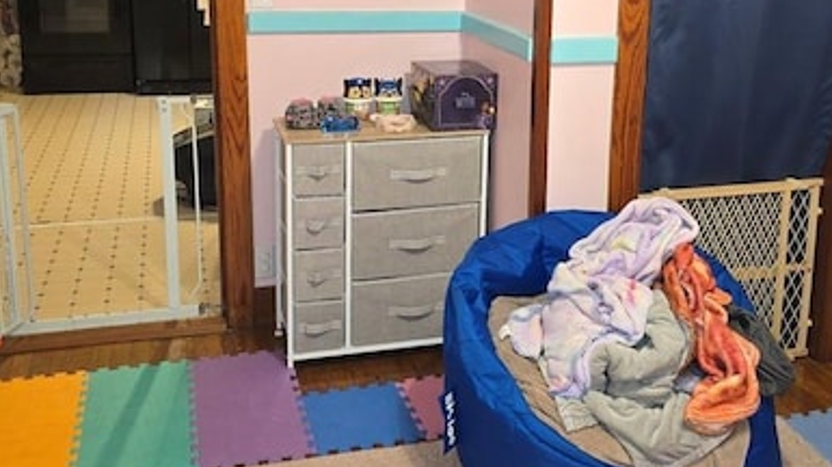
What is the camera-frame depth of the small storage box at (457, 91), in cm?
281.6
